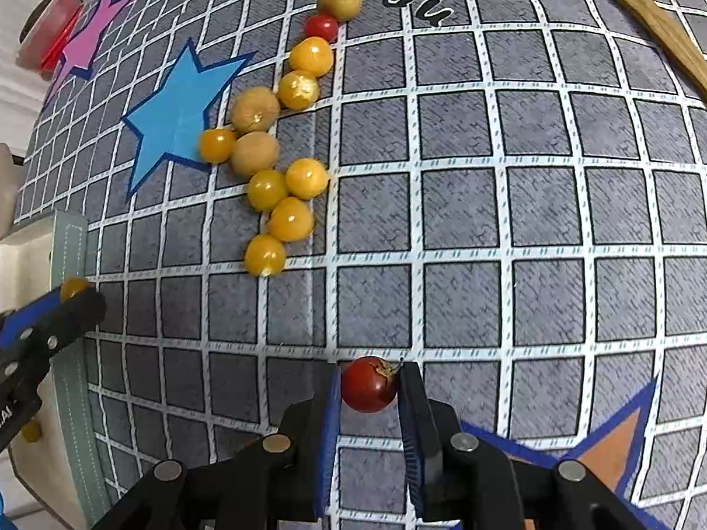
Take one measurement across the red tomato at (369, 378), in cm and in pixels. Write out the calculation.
Physical size ≈ 1.9 cm
Edges: (369, 356), (369, 412)
Size in the image = 412 − 356 = 56 px
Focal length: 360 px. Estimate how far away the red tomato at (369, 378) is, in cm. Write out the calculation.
Depth = focal length × physical size ÷ size in the image = 360 × 1.9 ÷ 56 = 12.2 cm
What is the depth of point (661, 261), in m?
0.120
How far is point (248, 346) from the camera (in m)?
0.169
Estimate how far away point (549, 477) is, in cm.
6.5
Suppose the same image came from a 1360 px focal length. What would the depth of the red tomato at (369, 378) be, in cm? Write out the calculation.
Depth = focal length × physical size ÷ size in the image = 1360 × 1.9 ÷ 56 = 46.1 cm
